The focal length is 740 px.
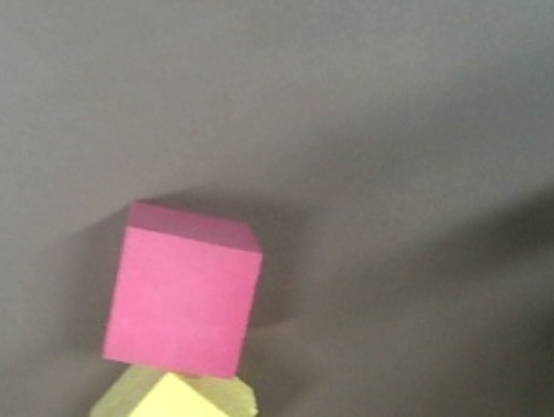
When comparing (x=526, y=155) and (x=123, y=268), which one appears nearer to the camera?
(x=123, y=268)

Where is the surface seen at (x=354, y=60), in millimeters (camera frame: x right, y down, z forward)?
(37, -73, 370)

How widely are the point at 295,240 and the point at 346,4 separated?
0.119m

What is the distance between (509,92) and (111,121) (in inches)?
7.86

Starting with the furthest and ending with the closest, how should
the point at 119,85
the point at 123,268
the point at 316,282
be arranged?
the point at 316,282 → the point at 119,85 → the point at 123,268

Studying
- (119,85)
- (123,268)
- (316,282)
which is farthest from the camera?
(316,282)

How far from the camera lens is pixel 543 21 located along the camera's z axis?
381mm

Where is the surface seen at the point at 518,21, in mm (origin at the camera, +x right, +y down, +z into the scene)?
(118, -92, 379)

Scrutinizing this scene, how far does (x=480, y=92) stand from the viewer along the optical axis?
0.383 meters

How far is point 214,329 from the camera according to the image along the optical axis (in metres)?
0.324

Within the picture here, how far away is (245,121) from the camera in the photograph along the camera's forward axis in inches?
14.46

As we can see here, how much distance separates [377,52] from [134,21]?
0.391ft

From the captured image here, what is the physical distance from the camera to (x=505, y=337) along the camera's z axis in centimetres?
41.3

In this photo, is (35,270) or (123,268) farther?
(35,270)

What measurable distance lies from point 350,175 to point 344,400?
124mm

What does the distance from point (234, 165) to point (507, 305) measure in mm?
166

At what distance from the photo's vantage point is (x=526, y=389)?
42.1cm

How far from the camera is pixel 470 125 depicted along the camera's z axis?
38.6 centimetres

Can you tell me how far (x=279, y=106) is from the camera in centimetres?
36.8

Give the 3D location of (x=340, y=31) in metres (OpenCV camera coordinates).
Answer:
(0.030, -0.086, 0.366)

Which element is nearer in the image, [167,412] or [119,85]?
[167,412]

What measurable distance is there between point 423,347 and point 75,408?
189mm

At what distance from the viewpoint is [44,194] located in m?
0.359
